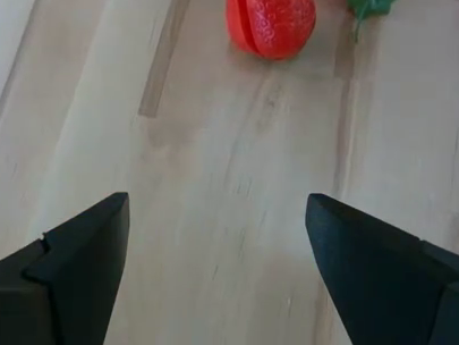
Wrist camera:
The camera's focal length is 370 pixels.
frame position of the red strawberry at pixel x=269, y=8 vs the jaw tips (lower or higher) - higher
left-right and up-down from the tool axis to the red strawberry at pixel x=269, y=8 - 3.3 cm to the right, then 5.7 cm up
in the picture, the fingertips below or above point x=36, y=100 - below
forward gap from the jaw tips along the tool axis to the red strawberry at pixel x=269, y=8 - 10.7 cm
